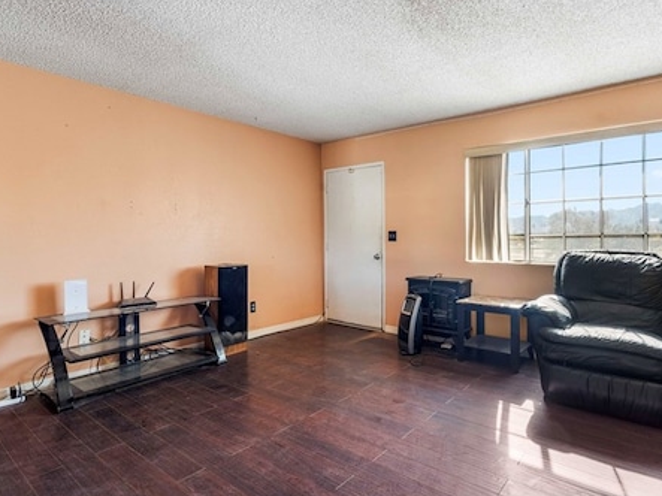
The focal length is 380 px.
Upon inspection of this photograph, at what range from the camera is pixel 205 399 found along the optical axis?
9.89 ft

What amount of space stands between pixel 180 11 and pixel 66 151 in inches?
70.0

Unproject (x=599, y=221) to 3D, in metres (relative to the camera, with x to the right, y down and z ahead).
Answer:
(2.52, -0.25, 3.38)

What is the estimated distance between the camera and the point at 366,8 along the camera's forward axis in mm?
2165

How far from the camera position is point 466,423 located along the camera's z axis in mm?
2455

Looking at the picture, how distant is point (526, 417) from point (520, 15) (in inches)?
100

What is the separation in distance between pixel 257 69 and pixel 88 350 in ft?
8.46

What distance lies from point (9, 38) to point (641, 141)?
4.90 metres

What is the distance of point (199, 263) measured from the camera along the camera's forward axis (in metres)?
4.24

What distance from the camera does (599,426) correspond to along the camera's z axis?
7.65 feet

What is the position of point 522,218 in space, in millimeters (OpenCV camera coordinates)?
(2003, -310, 3832)

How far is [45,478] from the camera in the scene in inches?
83.0

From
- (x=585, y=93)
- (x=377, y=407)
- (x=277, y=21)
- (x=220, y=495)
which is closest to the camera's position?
(x=220, y=495)

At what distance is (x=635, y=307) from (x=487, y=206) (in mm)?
1617

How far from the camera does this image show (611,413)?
2429 mm

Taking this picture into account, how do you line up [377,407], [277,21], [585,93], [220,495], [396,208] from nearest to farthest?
[220,495], [277,21], [377,407], [585,93], [396,208]

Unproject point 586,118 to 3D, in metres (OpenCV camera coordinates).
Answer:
(2.38, -1.20, 3.33)

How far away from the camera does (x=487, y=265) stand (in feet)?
13.1

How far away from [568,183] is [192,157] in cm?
381

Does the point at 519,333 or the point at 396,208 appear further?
the point at 396,208

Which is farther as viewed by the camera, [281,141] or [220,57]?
[281,141]

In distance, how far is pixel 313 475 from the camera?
2002mm

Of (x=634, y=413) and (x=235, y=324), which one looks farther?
(x=235, y=324)
